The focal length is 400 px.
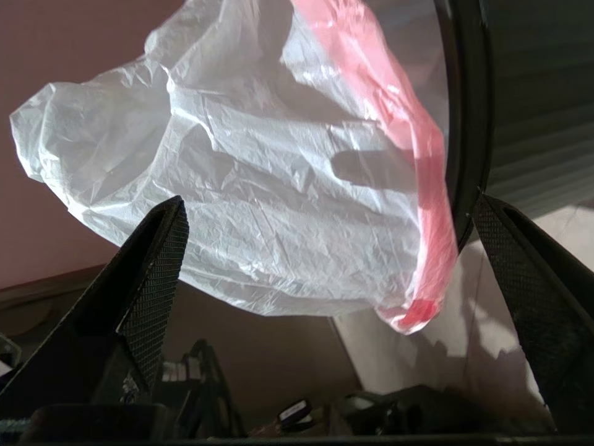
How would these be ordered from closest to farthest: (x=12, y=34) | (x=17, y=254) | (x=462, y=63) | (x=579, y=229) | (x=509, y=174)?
(x=462, y=63) → (x=509, y=174) → (x=579, y=229) → (x=12, y=34) → (x=17, y=254)

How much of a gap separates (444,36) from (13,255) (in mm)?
727

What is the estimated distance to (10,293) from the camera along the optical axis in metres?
0.66

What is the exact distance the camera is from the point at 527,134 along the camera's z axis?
7.04 inches

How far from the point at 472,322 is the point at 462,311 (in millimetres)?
25

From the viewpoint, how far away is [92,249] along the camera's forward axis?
689 mm

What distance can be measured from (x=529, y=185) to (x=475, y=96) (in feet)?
0.23

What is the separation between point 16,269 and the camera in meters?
0.66

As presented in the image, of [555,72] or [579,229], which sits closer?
[555,72]

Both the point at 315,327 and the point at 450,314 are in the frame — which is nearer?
the point at 450,314

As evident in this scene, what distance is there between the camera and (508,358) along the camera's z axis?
567 mm

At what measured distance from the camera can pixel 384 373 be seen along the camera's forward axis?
41.16 inches

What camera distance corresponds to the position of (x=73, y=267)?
27.19 inches

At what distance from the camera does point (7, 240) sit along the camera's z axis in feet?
2.09

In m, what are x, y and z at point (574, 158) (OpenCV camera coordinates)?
(0.144, -0.034, 0.204)

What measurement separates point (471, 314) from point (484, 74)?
1.808 ft

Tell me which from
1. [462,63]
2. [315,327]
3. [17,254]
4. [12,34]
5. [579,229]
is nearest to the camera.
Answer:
[462,63]

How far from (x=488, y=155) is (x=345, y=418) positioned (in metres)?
0.48

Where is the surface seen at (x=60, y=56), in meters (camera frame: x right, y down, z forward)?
(-0.332, -0.233, 0.560)

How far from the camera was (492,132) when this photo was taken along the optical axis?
16.8cm

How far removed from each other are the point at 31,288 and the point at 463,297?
2.351 ft

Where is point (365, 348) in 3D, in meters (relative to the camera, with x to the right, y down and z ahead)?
(0.195, 0.357, 1.133)

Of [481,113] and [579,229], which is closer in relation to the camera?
[481,113]
